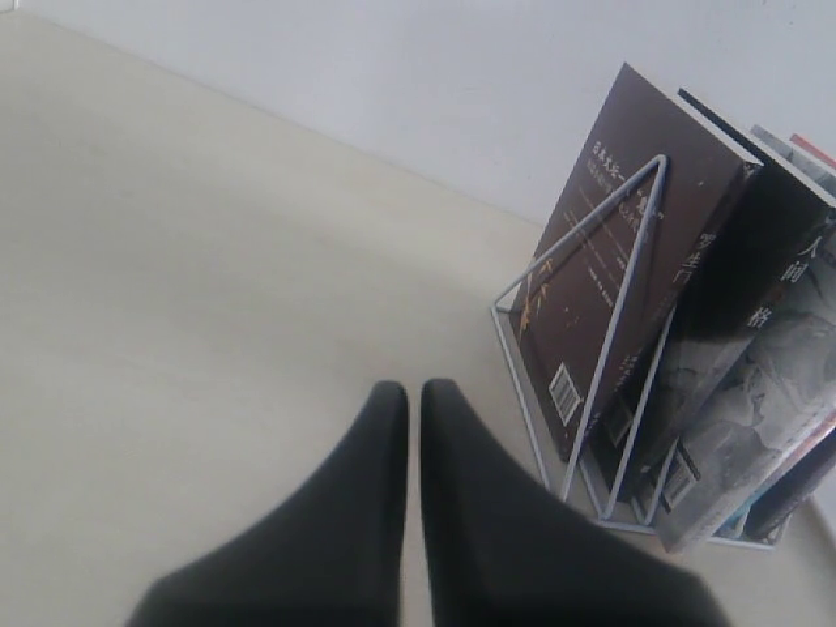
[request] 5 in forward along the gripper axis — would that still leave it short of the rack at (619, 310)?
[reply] yes
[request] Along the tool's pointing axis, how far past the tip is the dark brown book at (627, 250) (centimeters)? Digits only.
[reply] 26.0
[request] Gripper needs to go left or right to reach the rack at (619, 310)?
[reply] right
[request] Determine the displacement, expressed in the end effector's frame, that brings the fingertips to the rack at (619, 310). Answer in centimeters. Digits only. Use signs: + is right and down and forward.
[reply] 11.5, 7.2, 24.0
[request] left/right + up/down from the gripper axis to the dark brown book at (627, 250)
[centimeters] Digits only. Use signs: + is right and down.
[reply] 12.2, 4.2
